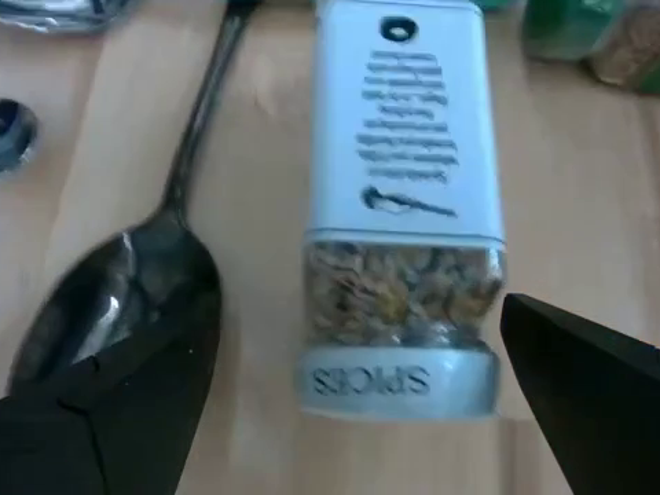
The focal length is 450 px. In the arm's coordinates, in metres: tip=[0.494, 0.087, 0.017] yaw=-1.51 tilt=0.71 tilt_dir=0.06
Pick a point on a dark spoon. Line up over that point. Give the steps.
Dark spoon: pixel (118, 303)
Going straight down, the gripper lands at: (372, 321)
Offset right in the picture ≈ -0.059 m
Offset up in the picture ≈ 0.003 m
Picture right, in the arm's axes = (cos(yaw), sin(yaw)) = (cos(-1.51), sin(-1.51)) = (0.061, -0.998)
Picture up, in the arm's axes = (-sin(yaw), cos(yaw)) = (0.998, 0.061)
Move = offset right · picture right + offset up · picture up = -0.059 · (0.061, -0.998) + 0.003 · (0.998, 0.061) = (-0.001, 0.059) m
New position = tip + move = (0.494, 0.087) + (-0.001, 0.059) = (0.493, 0.146) m
Length of the move = √((-0.001)² + 0.059²) = 0.059 m
Lined up to begin with (within 0.02 m)? 0.059 ≥ 0.02, so no
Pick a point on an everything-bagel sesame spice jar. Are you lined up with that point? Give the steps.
Everything-bagel sesame spice jar: pixel (400, 206)
Going straight down, the gripper lands at: (372, 321)
Offset right in the picture ≈ 0.004 m
Offset up in the picture ≈ 0.019 m
Picture right, in the arm's axes = (cos(yaw), sin(yaw)) = (cos(-1.51), sin(-1.51)) = (0.061, -0.998)
Picture up, in the arm's axes = (-sin(yaw), cos(yaw)) = (0.998, 0.061)
Move = offset right · picture right + offset up · picture up = 0.004 · (0.061, -0.998) + 0.019 · (0.998, 0.061) = (0.019, -0.003) m
New position = tip + move = (0.494, 0.087) + (0.019, -0.003) = (0.513, 0.084) m
Length of the move = √(0.019² + (-0.003)²) = 0.019 m
Lined up (within 0.02 m)? 0.019 < 0.02, so yes
